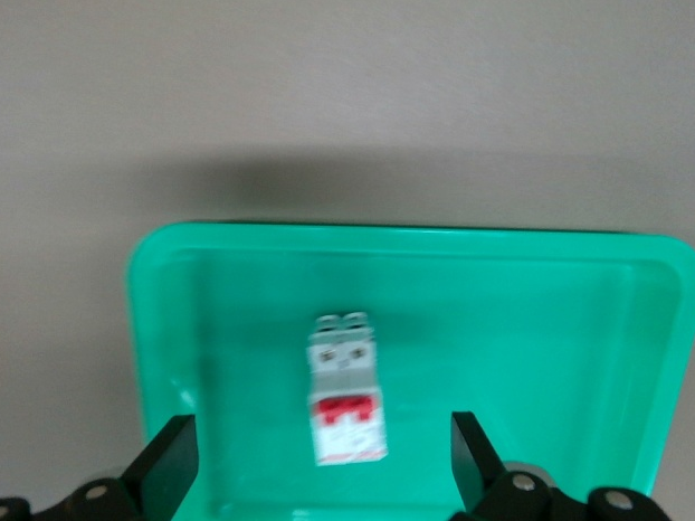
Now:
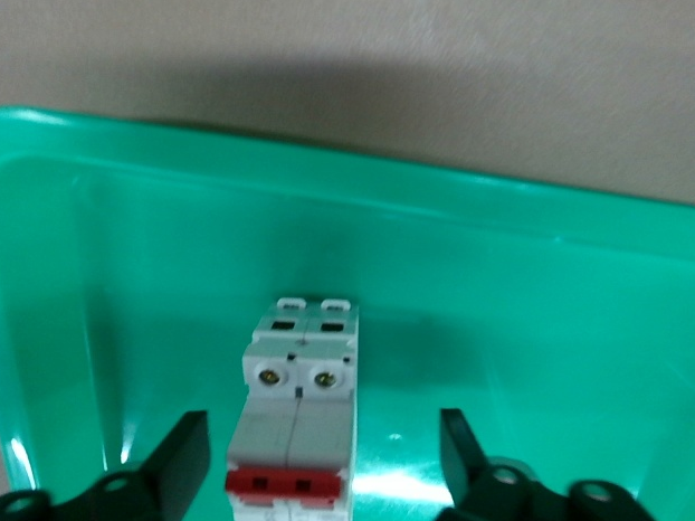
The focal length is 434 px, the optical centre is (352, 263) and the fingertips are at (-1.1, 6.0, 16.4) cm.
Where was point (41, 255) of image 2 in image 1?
[174, 305]
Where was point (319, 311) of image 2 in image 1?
[346, 320]
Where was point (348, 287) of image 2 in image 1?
[362, 304]
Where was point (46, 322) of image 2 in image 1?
[177, 347]
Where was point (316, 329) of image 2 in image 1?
[348, 328]
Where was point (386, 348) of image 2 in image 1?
[391, 333]
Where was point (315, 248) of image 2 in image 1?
[339, 282]
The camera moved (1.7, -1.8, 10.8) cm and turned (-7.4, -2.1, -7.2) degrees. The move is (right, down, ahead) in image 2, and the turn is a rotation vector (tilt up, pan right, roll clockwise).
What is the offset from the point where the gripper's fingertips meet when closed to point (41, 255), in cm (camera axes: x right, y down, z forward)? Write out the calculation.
Same point in image 1: (174, 305)
Lens distortion: small
Without the rotation = (174, 305) rotated by (7.4, 2.1, 7.2) degrees = (192, 227)
Disparity in x = 192 - 41 = 151 px
Pixels from centre = 192 - 352 = -160 px
Depth = (focal length * move right - pixels from centre * move ahead) / disparity = (434 * 1.7 - (-160) * 10.8) / 151 = (737.8 - (-1728)) / 151 = 2465.8 / 151 = 16.3 cm
Right of the camera = (x - centre x) * depth / focal length = (41 - 352) * 16.3 / 434 = -11.7 cm
Down from the camera = (y - centre y) * depth / focal length = (255 - 263) * 16.3 / 434 = -0.3 cm
From the fingertips = (right, down, depth) - fingertips = (-11.7, -0.3, 16.3) - (-1.1, 6.0, 16.4) = (-10.6, -6.3, -0.1) cm
Between the fingers? no
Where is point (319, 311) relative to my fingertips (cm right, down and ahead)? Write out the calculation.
Same point in image 1: (346, 320)
Lens distortion: small
Without the rotation = (346, 320) rotated by (7.4, 2.1, 7.2) degrees = (358, 264)
Disparity in y = 264 - 311 = -47 px
Pixels from centre = 264 - 263 = 1 px
Depth = (focal length * move down - pixels from centre * move ahead) / disparity = (434 * (-1.8) - 1 * 10.8) / (-47) = (-781.2 - 10.8) / (-47) = -792 / (-47) = 16.9 cm
Right of the camera = (x - centre x) * depth / focal length = (319 - 352) * 16.9 / 434 = -1.3 cm
Down from the camera = (y - centre y) * depth / focal length = (311 - 263) * 16.9 / 434 = 1.9 cm
From the fingertips = (right, down, depth) - fingertips = (-1.3, 1.9, 16.9) - (-1.1, 6.0, 16.4) = (-0.2, -4.1, 0.5) cm
Between the fingers? no
